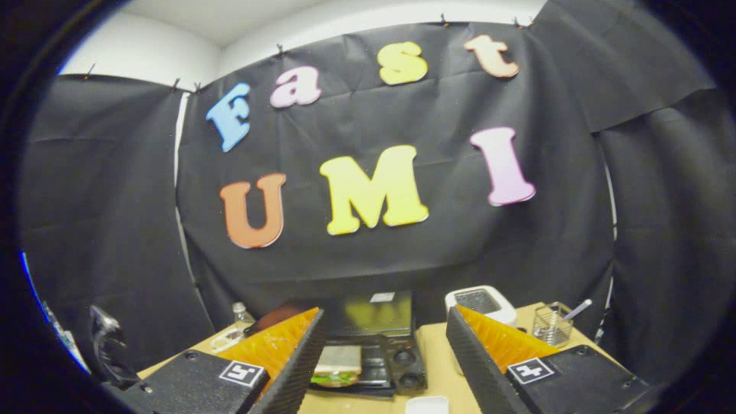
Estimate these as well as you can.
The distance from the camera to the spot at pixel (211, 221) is 0.856 metres.
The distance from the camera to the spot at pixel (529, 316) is 0.615 metres.
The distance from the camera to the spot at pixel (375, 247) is 0.844 metres.
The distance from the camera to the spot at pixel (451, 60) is 0.812 metres.
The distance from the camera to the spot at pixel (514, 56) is 0.735 metres.
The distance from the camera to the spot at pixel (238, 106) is 0.937 metres.
